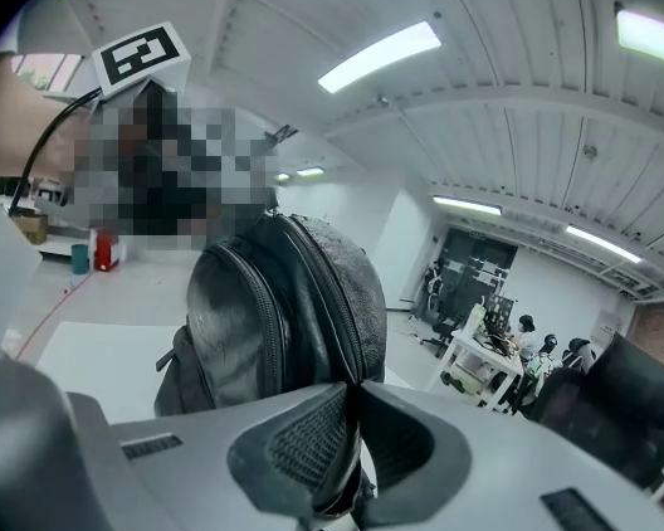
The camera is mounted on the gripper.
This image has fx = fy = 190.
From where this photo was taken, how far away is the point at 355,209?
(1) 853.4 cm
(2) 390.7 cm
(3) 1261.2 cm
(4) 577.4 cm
2
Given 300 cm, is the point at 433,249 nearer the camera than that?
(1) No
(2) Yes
1
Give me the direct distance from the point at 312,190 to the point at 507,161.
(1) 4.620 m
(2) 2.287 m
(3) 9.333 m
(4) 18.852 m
1
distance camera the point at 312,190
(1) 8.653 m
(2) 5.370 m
2
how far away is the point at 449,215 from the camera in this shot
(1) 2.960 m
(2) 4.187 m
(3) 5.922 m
2
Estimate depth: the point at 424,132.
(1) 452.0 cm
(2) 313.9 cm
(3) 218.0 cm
3
